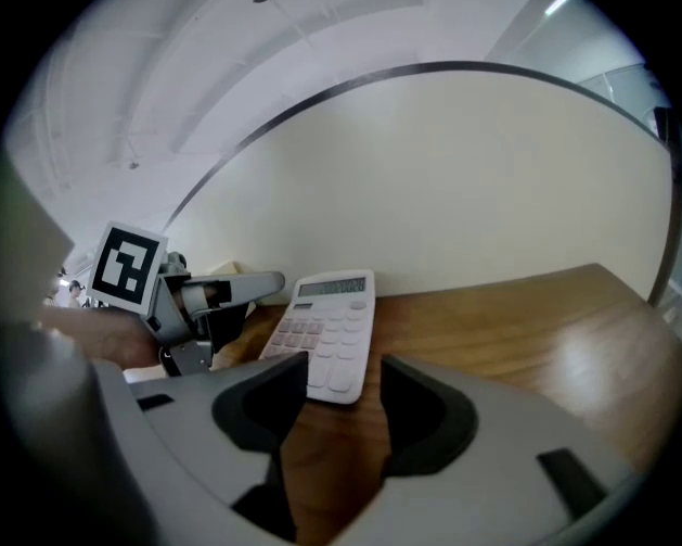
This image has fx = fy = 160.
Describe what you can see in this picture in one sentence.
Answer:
A pale calculator lies on a brown wooden surface in front of a cream-coloured panel, with gripper jaws in the foreground and another gripper bearing a black-and-white square marker to the left.
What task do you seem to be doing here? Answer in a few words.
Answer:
Using or handling a calculator
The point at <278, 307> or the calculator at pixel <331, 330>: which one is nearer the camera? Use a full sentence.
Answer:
Comparing how far the point at <278, 307> and the calculator at pixel <331, 330> are from the camera, the nearer is the calculator at pixel <331, 330>.
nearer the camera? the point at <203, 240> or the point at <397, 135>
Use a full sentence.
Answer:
Of the point at <203, 240> and the point at <397, 135>, nearest the camera position is the point at <397, 135>.
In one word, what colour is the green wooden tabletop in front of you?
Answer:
Brown
